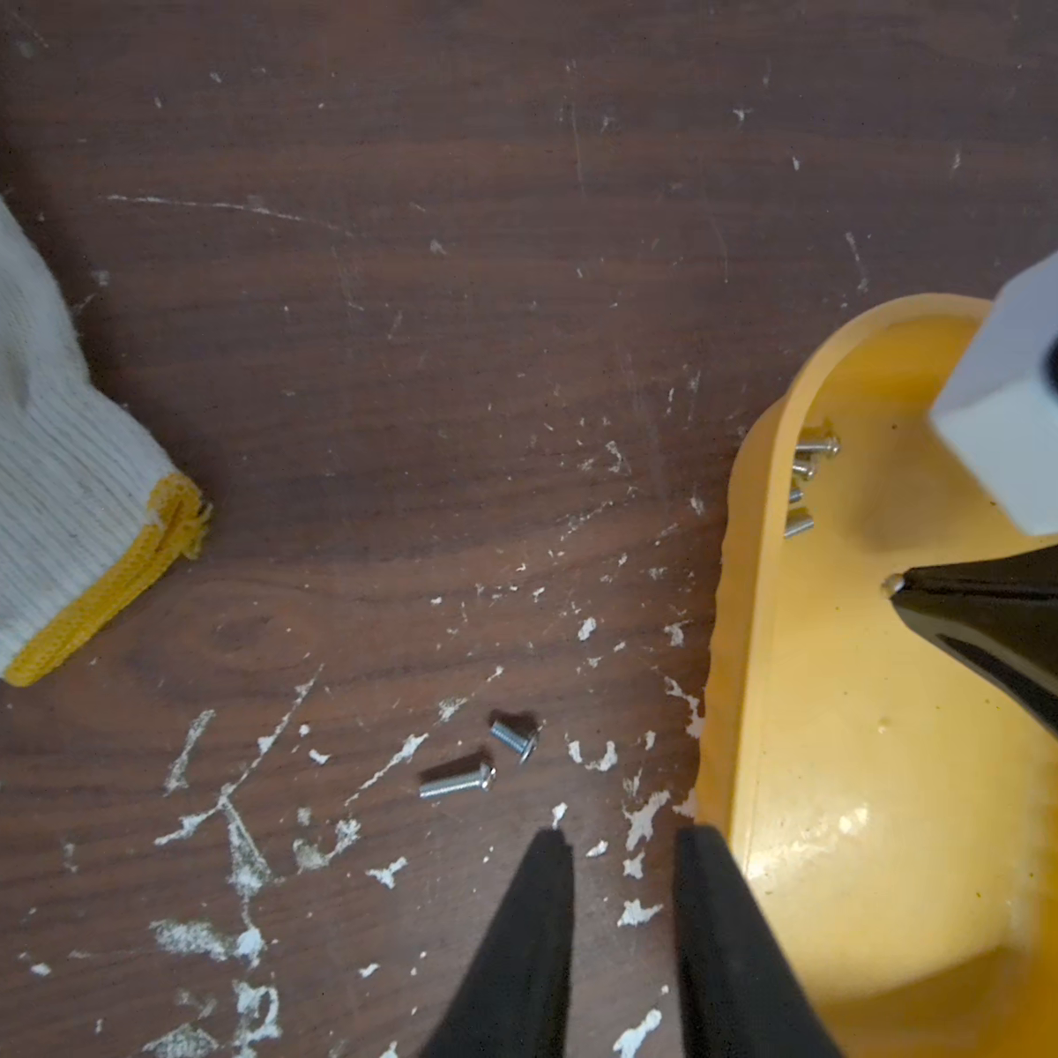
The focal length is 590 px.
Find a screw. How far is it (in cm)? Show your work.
Position in the image: (471, 780)
Edges: (422, 798), (495, 770)
Size in pixels = sqrt((495 - 422)**2 + (798 - 770)**2) = 78 px
Real size ~ 2.4 cm
Depth = focal length * real size / size in pixels = 590 * 2.4 / 78 = 18.2 cm
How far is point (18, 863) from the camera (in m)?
0.17
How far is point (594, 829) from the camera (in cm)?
20.4
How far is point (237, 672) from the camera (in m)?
0.19
